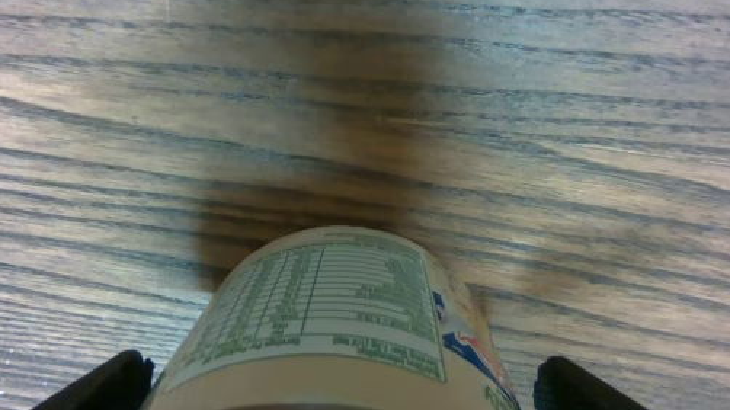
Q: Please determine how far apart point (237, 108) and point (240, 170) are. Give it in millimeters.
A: 14
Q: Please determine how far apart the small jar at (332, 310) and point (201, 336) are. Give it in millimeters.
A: 22
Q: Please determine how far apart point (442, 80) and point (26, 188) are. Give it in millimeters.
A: 97
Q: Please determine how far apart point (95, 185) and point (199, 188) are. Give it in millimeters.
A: 24
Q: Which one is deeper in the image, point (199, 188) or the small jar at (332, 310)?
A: point (199, 188)
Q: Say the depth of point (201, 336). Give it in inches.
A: 2.9
